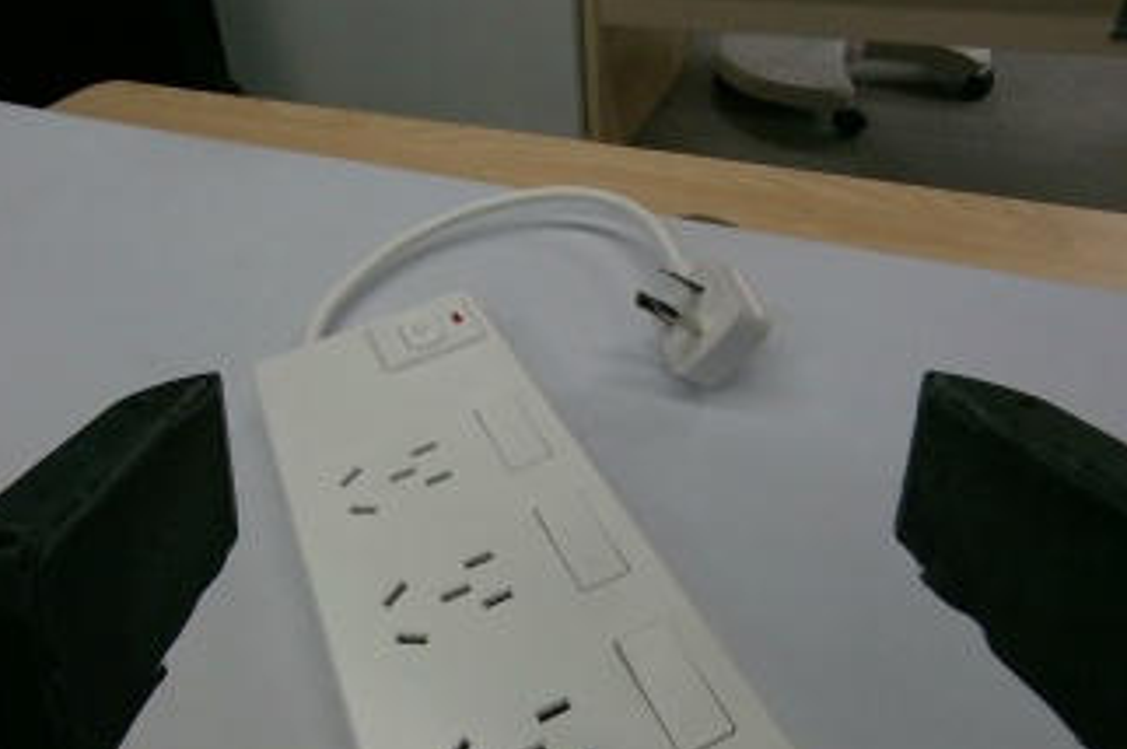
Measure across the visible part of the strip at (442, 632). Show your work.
Physical span: about 8.5 cm
Endpoints: (345, 702), (621, 505)
Apparent span = sqrt((621 - 345)^2 + (702 - 505)^2) = 339 px
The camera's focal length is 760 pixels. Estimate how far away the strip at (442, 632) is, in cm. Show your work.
Distance from the camera = focal length * physical span / apparent span = 760 * 8.5 / 339 = 19.1 cm
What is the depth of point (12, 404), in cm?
30.6
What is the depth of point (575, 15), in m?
1.374
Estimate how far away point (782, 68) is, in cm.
165.9
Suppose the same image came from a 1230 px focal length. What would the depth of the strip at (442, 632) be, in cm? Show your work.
Distance from the camera = focal length * physical span / apparent span = 1230 * 8.5 / 339 = 30.8 cm
